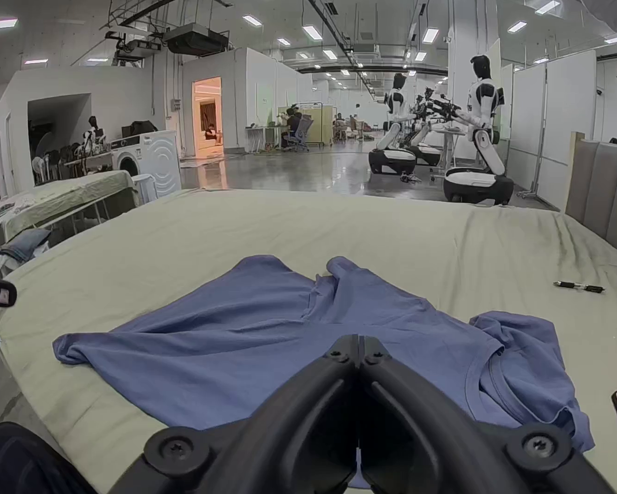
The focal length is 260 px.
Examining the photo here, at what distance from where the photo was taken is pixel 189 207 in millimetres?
1051

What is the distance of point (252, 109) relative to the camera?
6801 millimetres

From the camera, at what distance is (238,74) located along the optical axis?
617.8cm

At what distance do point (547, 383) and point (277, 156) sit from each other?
6.538 meters

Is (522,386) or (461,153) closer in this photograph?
(522,386)

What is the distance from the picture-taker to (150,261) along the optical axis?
0.617m

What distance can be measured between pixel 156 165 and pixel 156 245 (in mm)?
2328

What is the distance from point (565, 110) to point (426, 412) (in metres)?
3.336

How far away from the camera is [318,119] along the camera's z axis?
6.975m

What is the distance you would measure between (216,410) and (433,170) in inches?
179.46

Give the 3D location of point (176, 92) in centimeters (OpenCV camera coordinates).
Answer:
(-413.9, -441.7, 647.0)

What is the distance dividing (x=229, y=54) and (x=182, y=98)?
6.616 ft

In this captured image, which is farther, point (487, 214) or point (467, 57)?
point (467, 57)

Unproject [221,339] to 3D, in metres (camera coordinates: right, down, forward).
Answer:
(-0.131, 0.135, 0.366)

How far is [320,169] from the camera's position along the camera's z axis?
4.539 meters

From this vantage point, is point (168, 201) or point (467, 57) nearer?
point (168, 201)

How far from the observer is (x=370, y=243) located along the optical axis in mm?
654

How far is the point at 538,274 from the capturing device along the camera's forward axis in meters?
0.435

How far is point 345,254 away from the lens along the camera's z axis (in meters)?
0.608

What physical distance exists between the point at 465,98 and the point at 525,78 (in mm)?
2378

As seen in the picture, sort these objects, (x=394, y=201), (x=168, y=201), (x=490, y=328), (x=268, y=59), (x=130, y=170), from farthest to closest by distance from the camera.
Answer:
1. (x=268, y=59)
2. (x=130, y=170)
3. (x=168, y=201)
4. (x=394, y=201)
5. (x=490, y=328)

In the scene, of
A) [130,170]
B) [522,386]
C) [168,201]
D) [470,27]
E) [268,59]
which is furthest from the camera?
[268,59]

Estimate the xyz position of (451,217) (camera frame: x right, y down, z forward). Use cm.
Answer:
(47.7, -9.4, 79.3)
